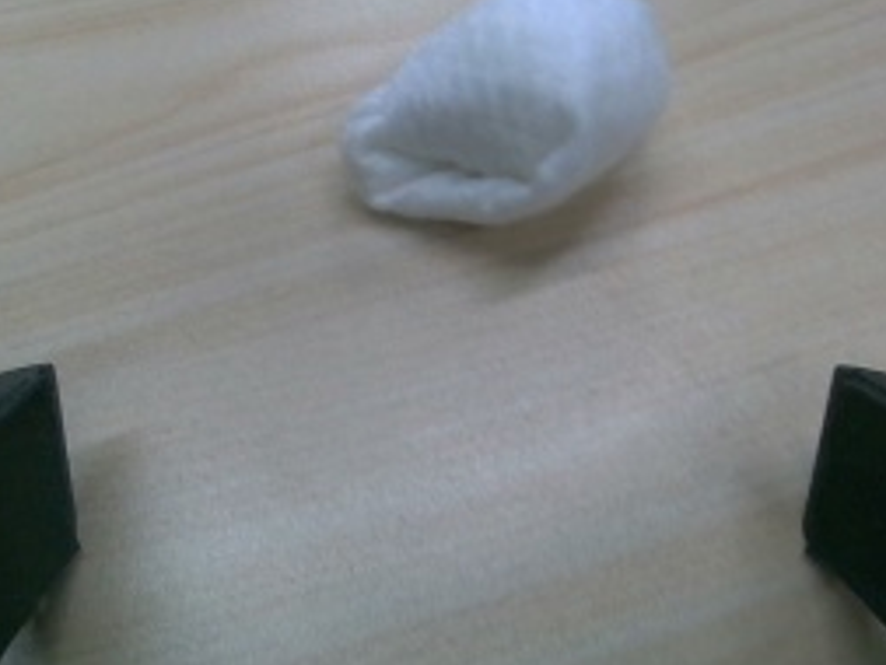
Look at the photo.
**Can u tell how long the small white cotton wad is
(Unit: m) Just the number.**
0.045

**Determine the physical width of the small white cotton wad. (Unit: m) Just the number.**
0.029

